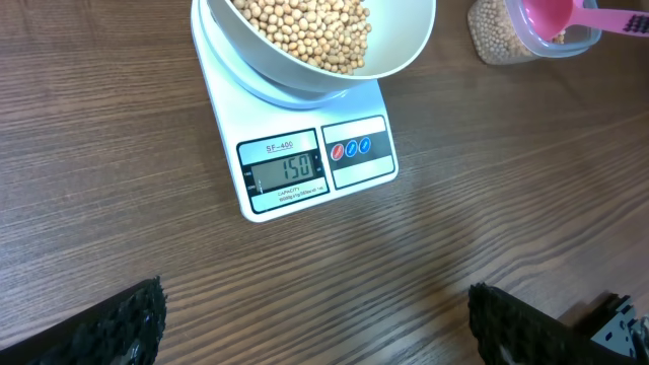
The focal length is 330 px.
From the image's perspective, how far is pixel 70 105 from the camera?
221mm

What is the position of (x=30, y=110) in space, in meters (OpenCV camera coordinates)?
(-0.191, -0.047, 0.211)

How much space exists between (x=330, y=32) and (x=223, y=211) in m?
0.158

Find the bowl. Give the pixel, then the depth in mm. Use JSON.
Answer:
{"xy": [406, 46], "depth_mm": 239}

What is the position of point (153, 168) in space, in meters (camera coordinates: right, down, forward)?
(-0.124, -0.010, 0.237)

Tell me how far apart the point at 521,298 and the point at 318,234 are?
0.270 meters

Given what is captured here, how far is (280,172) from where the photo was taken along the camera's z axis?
0.848 feet

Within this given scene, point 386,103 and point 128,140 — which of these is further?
point 386,103

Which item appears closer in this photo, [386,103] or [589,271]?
[386,103]

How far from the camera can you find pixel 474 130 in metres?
0.387

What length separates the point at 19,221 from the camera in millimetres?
201

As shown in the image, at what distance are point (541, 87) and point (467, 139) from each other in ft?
0.590

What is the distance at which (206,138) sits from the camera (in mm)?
256

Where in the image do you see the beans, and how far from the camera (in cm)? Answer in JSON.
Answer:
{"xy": [305, 25], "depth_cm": 23.4}

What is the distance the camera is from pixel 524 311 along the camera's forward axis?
0.076 metres

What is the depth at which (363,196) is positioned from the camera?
0.308 meters

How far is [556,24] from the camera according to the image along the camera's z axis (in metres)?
0.378

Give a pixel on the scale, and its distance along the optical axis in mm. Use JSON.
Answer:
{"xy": [355, 152], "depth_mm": 290}

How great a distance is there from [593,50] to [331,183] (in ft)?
1.830

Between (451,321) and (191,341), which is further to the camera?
(451,321)
